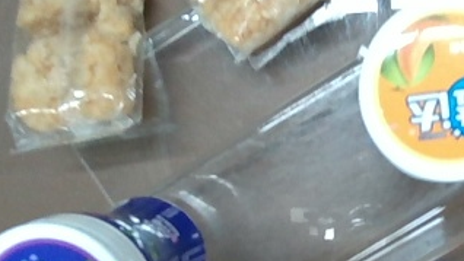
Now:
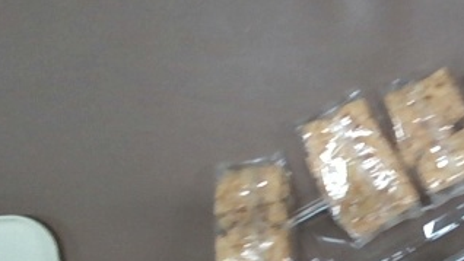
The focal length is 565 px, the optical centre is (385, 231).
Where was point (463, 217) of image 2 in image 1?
hidden
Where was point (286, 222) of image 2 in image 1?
[130, 37]
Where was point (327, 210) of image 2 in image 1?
[210, 36]
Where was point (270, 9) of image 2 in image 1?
out of view
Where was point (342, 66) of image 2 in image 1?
out of view
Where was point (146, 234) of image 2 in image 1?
out of view
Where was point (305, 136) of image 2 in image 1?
out of view
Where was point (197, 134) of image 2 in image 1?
out of view
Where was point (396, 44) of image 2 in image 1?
out of view
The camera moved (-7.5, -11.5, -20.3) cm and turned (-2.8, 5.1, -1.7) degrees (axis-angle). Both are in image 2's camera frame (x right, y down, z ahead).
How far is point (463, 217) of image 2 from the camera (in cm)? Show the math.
Same point in image 1: hidden, so can't triangulate
Depth ~ 52.6 cm
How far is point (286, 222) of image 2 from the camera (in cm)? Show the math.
Same point in image 1: (130, 37)
Lens distortion: small
Corrected for the turn = (130, 37) rotated by (2.8, -5.1, 1.7) degrees = (68, -13)
Disparity in y = -13 - 222 = -235 px
Pixels from centre = -13 - 231 = -244 px
Depth = (focal length * move down - pixels from centre * move ahead) / disparity = (565 * (-11.5) - (-244) * (-20.3)) / (-235) = (-6497.5 - 4953.2) / (-235) = -11450.7 / (-235) = 48.7 cm
